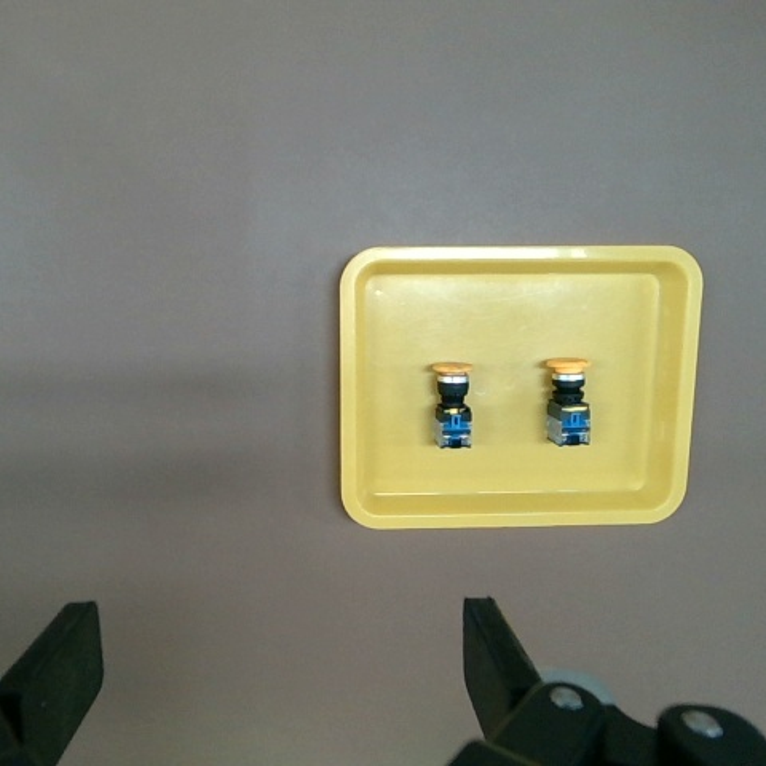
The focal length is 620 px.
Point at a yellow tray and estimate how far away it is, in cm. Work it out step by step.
Pixel: (501, 310)
Endpoints: (341, 388), (693, 385)
Size in the image = sqrt((693 - 341)^2 + (388 - 385)^2) = 352 px
Real size ≈ 33.2 cm
Depth = focal length * real size / size in the image = 620 * 33.2 / 352 = 58.5 cm
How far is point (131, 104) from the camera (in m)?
0.554
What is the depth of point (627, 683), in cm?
65.0
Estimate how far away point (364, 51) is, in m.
0.550
